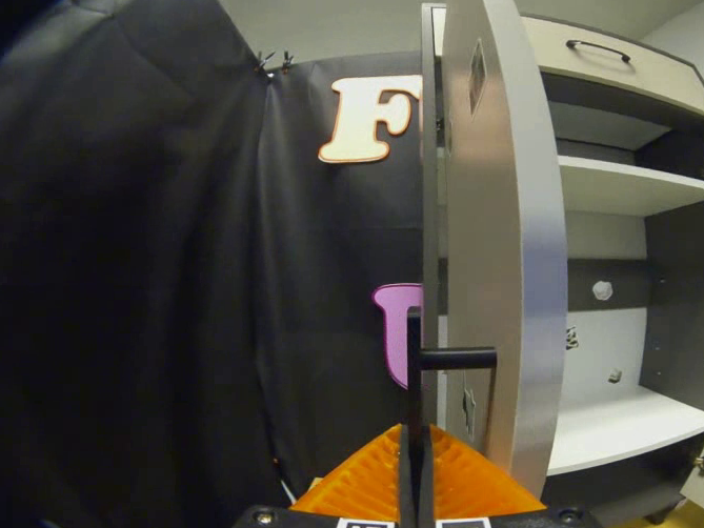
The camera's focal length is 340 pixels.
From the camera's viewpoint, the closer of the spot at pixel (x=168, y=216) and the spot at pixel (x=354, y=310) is the spot at pixel (x=168, y=216).
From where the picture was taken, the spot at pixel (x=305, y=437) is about 31 in away.
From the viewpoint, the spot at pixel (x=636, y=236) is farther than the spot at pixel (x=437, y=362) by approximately 16 in.
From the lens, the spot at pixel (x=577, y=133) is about 20 in away.
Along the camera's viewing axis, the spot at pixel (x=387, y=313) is 28 in out.
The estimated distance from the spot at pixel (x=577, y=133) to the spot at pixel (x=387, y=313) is 23 in.
